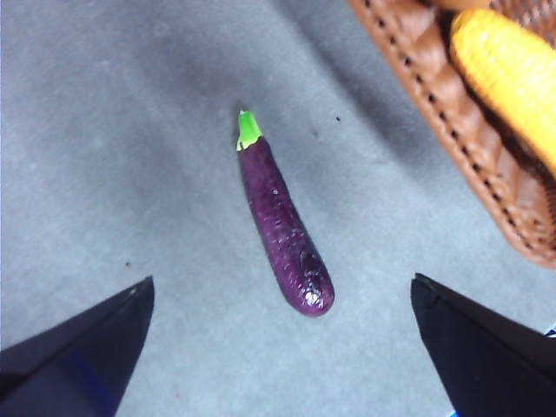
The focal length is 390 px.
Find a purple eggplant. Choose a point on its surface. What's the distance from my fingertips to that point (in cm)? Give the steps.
Where the fingertips would meet: at (284, 288), depth ~ 13.3 cm
Purple eggplant: at (285, 228), depth ~ 30.7 cm
Forward = object depth - fingertip depth = 30.7 - 13.3 = 17.4 cm
Right of the fingertips ~ 0.1 cm
Down from the fingertips ~ -1.2 cm
Total distance = sqrt(forward**2 + right**2 + down**2) = sqrt(17.4**2 + 0.1**2 + (-1.2)**2) = 17.4 cm
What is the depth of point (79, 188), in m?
0.332
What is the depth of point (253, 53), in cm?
35.7
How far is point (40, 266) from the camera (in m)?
0.322
